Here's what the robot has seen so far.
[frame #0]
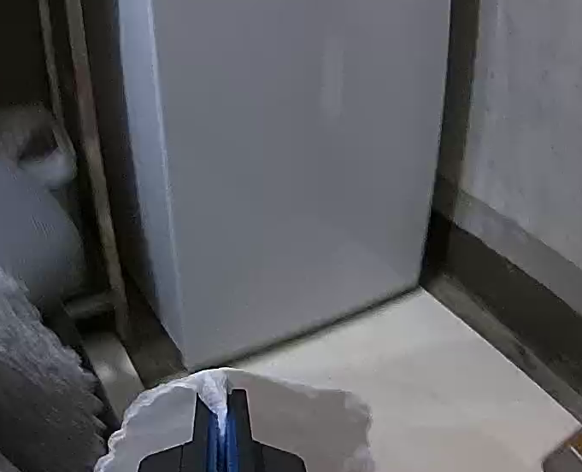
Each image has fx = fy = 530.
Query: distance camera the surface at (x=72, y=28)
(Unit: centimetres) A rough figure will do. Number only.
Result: 63
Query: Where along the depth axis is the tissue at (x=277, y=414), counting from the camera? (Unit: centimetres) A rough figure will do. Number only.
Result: 12
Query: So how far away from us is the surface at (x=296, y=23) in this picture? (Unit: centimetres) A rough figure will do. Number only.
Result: 65
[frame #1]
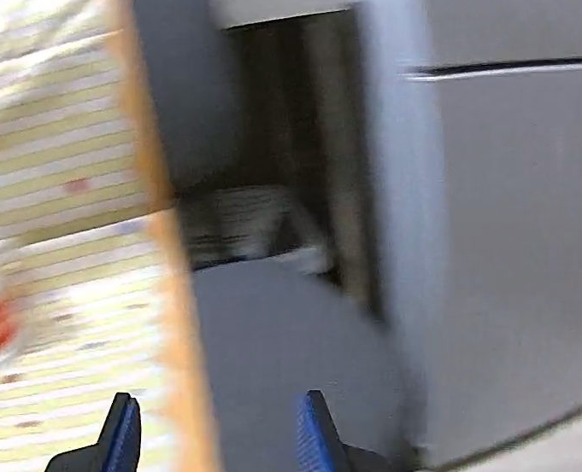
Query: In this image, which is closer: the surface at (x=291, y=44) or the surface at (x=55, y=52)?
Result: surface at (x=55, y=52)
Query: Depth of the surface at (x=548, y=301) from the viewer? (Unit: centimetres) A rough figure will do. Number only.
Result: 69
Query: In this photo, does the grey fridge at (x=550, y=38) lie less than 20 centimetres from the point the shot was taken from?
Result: No
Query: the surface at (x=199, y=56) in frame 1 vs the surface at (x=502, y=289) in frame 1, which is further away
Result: surface at (x=502, y=289) in frame 1
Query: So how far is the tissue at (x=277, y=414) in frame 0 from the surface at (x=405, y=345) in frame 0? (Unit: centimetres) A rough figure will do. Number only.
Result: 85
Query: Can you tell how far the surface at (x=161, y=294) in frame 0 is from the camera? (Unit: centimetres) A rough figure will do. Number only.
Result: 82
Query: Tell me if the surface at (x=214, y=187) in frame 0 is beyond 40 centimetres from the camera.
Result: Yes
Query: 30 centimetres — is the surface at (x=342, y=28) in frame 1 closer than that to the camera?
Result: No
